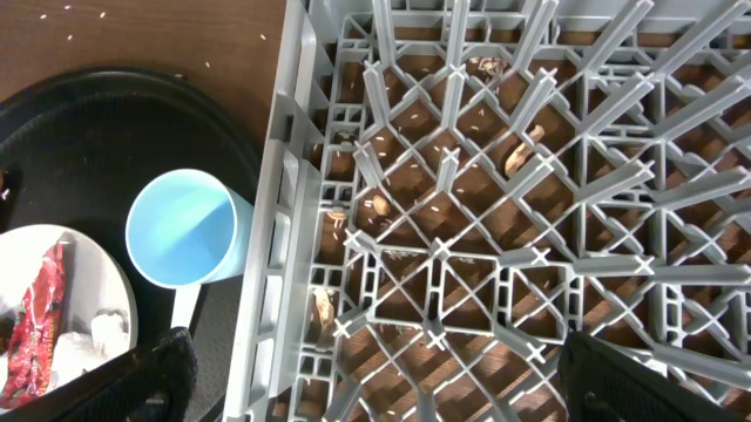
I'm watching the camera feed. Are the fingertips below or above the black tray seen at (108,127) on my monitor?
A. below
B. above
A
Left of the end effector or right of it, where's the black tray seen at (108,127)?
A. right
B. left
B
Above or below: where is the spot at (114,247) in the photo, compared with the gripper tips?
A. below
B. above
B
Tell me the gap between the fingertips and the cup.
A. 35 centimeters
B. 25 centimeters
B
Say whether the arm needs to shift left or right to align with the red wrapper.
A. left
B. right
A
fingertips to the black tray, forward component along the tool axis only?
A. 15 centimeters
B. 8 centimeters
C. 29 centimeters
C
